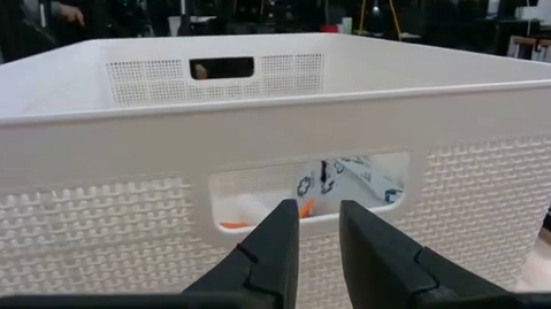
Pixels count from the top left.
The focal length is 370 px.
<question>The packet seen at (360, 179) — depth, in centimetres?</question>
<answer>33.2</answer>
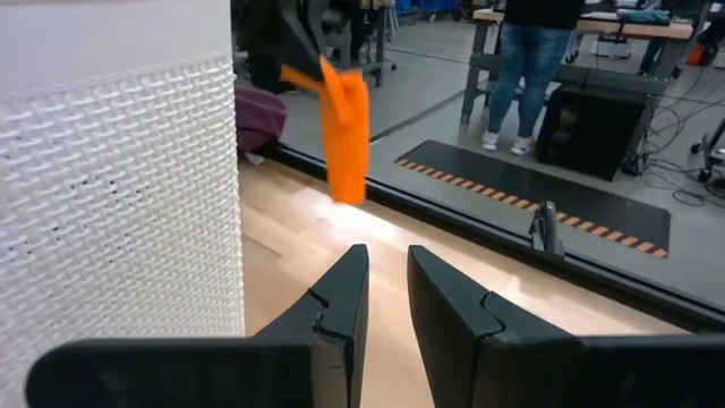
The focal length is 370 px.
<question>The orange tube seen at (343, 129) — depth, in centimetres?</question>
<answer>28.5</answer>
